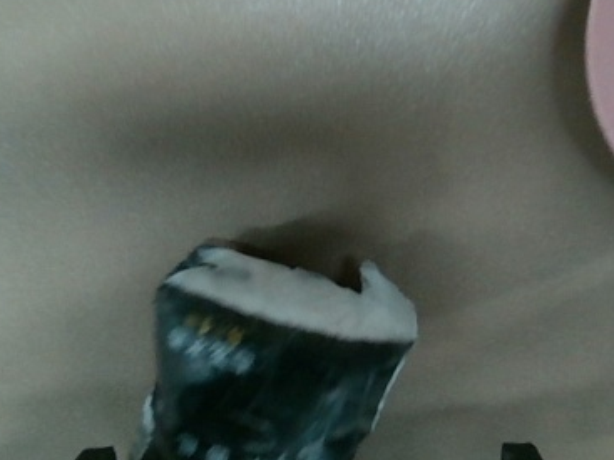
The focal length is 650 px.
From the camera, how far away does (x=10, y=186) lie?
0.159 m

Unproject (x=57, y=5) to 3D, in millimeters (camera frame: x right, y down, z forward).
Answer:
(-56, -50, 148)

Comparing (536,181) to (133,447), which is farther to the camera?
(133,447)

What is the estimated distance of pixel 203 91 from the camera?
15.1cm

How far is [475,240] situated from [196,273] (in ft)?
0.222

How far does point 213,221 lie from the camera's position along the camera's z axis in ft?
0.521

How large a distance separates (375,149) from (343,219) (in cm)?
1.9

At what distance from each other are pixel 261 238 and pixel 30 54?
6.7cm

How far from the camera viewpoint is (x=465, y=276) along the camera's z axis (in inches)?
6.27

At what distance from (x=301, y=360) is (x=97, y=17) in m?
0.089

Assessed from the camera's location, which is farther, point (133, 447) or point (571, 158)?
point (133, 447)

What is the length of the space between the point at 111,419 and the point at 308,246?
70 millimetres

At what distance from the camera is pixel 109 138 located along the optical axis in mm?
155

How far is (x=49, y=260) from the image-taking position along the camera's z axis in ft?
0.536

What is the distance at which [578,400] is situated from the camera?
16.6 cm

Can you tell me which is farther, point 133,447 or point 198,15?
point 133,447

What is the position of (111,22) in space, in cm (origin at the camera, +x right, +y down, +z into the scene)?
(-4.4, -4.7, 14.8)

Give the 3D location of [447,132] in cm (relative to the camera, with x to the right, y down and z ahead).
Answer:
(3.3, -2.3, 15.0)

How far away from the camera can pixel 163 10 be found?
0.147 meters

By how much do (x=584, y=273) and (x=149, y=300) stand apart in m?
0.109

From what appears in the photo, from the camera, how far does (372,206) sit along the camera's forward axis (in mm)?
156
